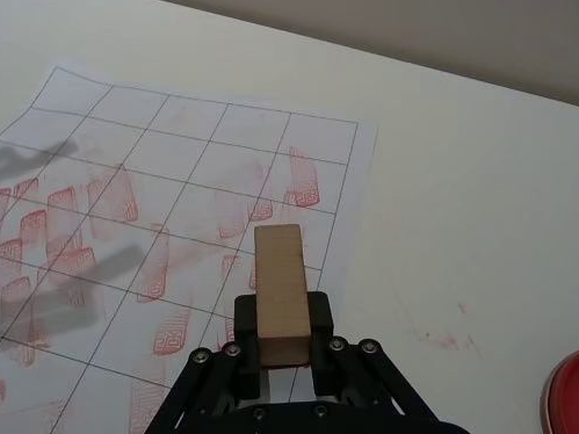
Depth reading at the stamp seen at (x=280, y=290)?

Around 168 mm.

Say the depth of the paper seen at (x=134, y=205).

Around 215 mm.

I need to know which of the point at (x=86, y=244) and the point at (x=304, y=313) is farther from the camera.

It's the point at (x=86, y=244).

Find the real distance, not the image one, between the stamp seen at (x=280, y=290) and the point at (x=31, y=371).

Roughly 108 mm in a straight line.

